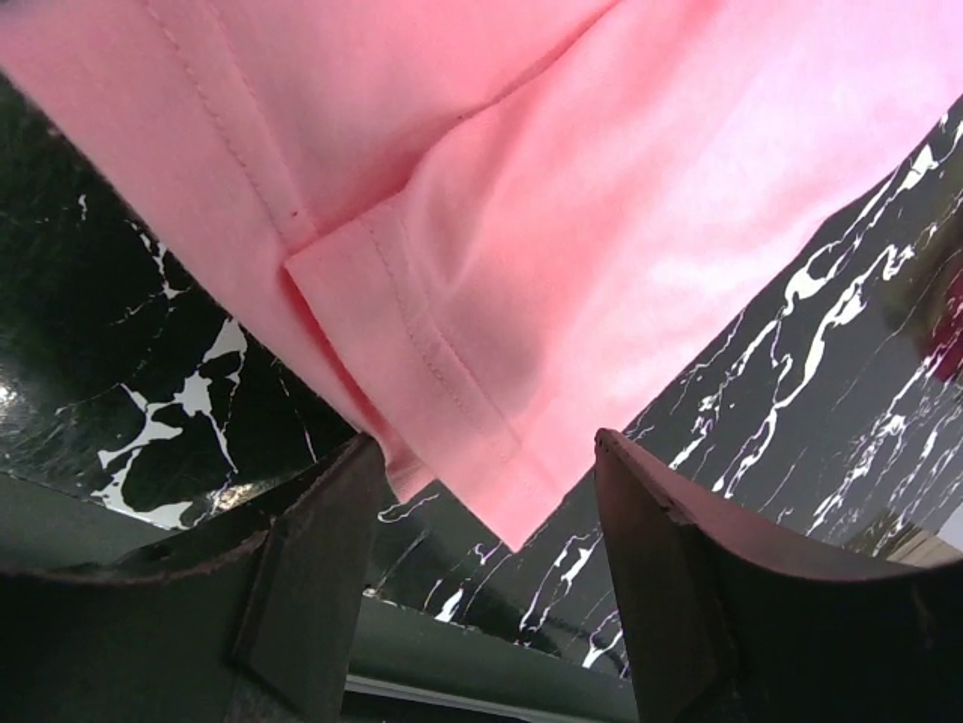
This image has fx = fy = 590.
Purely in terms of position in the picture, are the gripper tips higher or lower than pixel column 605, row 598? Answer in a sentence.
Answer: In the picture, the gripper tips appear higher than pixel column 605, row 598.
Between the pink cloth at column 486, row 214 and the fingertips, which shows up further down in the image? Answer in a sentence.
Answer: The fingertips are further down in the image.
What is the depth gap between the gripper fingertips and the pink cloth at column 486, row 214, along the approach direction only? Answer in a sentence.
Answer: The forward distance from the fingertips along the gripper's pointing direction to the pink cloth is 2.6 centimeters.
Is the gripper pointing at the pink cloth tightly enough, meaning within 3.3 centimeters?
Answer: no
